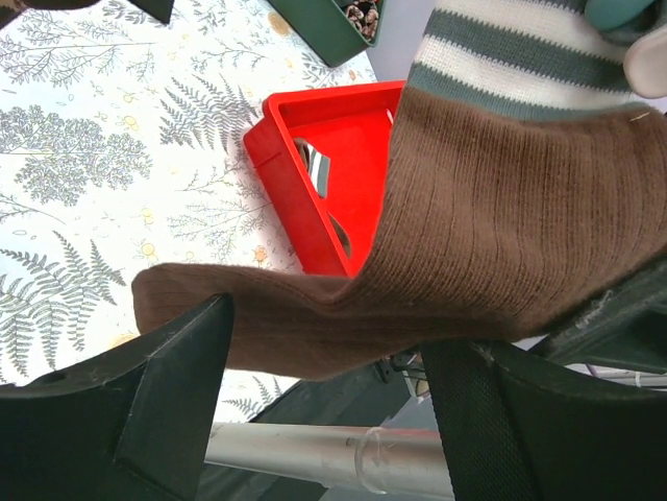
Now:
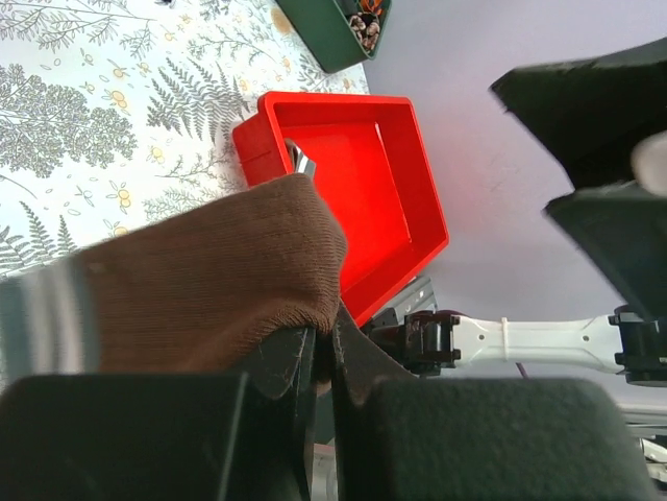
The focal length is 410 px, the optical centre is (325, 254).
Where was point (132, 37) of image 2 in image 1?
[137, 62]
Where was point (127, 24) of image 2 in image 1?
[131, 51]
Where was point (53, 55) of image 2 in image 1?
[66, 92]
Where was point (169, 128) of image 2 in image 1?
[181, 144]
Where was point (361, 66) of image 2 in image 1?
[364, 55]
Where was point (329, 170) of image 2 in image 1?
[345, 163]
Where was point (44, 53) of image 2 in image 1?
[58, 91]
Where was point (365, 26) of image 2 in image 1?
[363, 15]
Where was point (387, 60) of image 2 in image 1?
[390, 44]
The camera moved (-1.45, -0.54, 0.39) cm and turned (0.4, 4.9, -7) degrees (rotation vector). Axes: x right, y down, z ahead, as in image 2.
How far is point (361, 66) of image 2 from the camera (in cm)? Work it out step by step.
In image 1: (364, 55)
Lens distortion: small
Corrected for the turn = (364, 55) rotated by (-0.4, -4.9, 7) degrees = (352, 64)
Shift in x = 352 - 361 = -9 px, too small to triangulate
Estimated depth: about 81.4 cm
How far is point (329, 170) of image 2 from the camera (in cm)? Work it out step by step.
In image 1: (345, 163)
Lens distortion: small
Corrected for the turn = (345, 163) rotated by (-0.4, -4.9, 7) degrees = (321, 167)
Shift in x = 321 - 329 = -8 px, too small to triangulate
Estimated depth: about 65.3 cm
